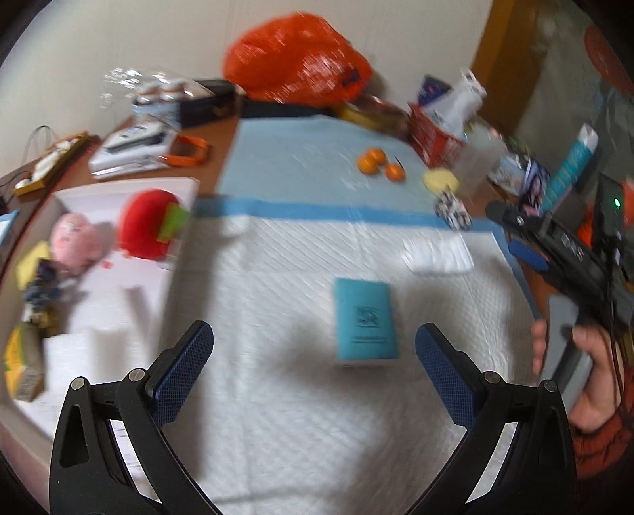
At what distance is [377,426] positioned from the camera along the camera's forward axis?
0.509ft

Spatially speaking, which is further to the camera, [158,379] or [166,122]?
[166,122]

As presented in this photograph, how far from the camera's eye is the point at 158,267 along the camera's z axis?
0.668 ft

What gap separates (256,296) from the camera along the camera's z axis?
211 mm

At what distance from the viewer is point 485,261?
303mm

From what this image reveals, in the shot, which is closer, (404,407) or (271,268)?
(404,407)

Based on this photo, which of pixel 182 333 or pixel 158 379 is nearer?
pixel 158 379

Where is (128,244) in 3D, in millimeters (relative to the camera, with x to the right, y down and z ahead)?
(-163, -13, 169)

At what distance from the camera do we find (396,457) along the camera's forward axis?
0.452 ft

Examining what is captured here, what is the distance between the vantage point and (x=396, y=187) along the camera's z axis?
37.5 cm

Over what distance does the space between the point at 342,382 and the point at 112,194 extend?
0.333 metres

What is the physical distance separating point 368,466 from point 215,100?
600 millimetres

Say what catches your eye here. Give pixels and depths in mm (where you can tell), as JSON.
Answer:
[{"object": "red plush", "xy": [149, 224], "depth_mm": 174}, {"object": "pink plush", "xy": [77, 242]}, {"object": "white box", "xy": [119, 317], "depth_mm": 148}, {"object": "teal soft pack", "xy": [365, 319], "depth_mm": 186}, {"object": "red basket", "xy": [434, 139], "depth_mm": 414}]

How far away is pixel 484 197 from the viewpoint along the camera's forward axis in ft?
1.469

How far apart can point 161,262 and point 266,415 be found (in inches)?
6.72

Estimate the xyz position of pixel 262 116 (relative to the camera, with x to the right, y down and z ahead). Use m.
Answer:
(-0.101, -0.280, 0.415)

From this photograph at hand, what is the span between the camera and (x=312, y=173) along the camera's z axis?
0.350m

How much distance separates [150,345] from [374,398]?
173mm
